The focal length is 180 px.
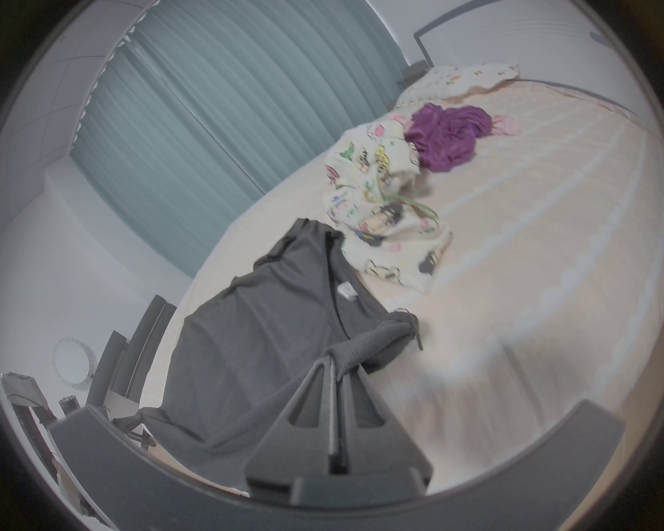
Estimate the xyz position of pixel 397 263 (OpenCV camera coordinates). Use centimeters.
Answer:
(6.6, -0.2, 17.4)

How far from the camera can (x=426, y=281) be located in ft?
0.509

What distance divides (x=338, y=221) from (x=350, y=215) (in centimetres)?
4.8

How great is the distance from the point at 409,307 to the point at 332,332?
0.083m

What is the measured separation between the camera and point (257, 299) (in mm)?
298

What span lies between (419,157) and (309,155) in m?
1.386

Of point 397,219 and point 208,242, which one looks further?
point 208,242

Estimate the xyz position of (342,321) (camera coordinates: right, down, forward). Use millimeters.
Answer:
(12, 59, 186)

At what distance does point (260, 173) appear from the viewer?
1429 millimetres

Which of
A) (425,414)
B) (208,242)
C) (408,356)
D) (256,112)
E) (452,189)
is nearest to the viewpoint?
(425,414)

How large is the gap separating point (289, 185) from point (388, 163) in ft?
2.728

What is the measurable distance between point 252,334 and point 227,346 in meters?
0.069

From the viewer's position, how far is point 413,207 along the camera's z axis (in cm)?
19.2

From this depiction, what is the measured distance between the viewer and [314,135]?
128.4 cm

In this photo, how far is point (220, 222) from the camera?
1689 mm

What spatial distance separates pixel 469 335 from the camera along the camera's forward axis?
0.111 m

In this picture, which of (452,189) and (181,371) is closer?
(452,189)

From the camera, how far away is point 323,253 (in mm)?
241

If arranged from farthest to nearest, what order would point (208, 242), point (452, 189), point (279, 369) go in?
point (208, 242)
point (452, 189)
point (279, 369)

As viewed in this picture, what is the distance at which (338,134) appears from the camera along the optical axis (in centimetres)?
130.2

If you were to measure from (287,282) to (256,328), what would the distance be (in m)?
0.085

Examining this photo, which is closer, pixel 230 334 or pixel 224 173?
pixel 230 334

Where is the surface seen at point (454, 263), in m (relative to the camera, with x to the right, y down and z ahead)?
(0.120, -0.002, 0.155)
